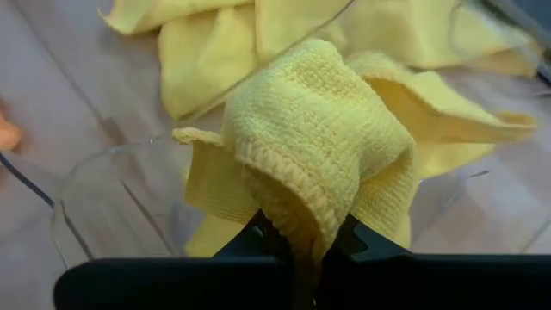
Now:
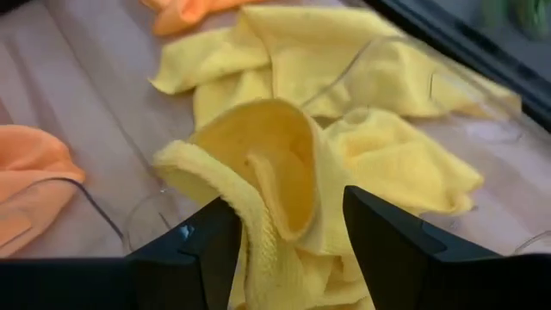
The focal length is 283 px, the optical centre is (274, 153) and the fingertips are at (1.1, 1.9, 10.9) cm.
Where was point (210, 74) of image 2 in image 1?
[179, 11]
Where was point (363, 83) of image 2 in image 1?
[364, 25]
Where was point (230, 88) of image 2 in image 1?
[204, 28]
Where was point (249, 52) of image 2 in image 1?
out of view
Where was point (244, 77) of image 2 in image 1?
[222, 16]
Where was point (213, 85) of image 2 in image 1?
[184, 25]
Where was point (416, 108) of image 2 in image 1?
[425, 57]
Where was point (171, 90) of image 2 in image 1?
[130, 30]
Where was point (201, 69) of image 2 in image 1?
[166, 4]
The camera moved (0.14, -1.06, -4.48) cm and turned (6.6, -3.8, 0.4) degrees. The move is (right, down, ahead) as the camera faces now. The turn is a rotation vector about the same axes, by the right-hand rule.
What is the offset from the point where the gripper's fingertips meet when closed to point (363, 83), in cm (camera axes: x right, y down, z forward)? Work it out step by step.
Match in image 1: (364, 25)
Lens distortion: small
Corrected for the turn = (364, 25) rotated by (-6.6, 3.8, -0.4) degrees = (380, 59)
Parallax in y = 59 - 83 = -24 px
Pixels from centre = 59 - 153 = -94 px
Depth = (focal length * move down - pixels from centre * move ahead) / parallax = (283 * (-1.06) - (-94) * (-4.48)) / (-24) = (-299.98 - 421.12) / (-24) = -721.1 / (-24) = 30.0 cm
Right of the camera = (x - centre x) * depth / focal length = (363 - 274) * 30.0 / 283 = 9.4 cm
Down from the camera = (y - centre y) * depth / focal length = (83 - 153) * 30.0 / 283 = -7.4 cm
Offset = (right, down, depth) - fingertips = (9.4, -7.4, 30.0) - (1.1, 1.9, 10.9) = (8.3, -9.3, 19.1) cm
Would the fingertips close on that exact spot? no
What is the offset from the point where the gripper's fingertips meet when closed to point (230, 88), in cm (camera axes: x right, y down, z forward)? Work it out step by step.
Match in image 1: (204, 28)
Lens distortion: small
Corrected for the turn = (204, 28) rotated by (-6.6, 3.8, -0.4) degrees = (225, 67)
Parallax in y = 67 - 88 = -21 px
Pixels from centre = 67 - 153 = -86 px
Depth = (focal length * move down - pixels from centre * move ahead) / parallax = (283 * (-1.06) - (-86) * (-4.48)) / (-21) = (-299.98 - 385.28) / (-21) = -685.26 / (-21) = 32.6 cm
Right of the camera = (x - centre x) * depth / focal length = (230 - 274) * 32.6 / 283 = -5.1 cm
Down from the camera = (y - centre y) * depth / focal length = (88 - 153) * 32.6 / 283 = -7.5 cm
Offset = (right, down, depth) - fingertips = (-5.1, -7.5, 32.6) - (1.1, 1.9, 10.9) = (-6.2, -9.4, 21.7) cm
Would the fingertips close on that exact spot? no
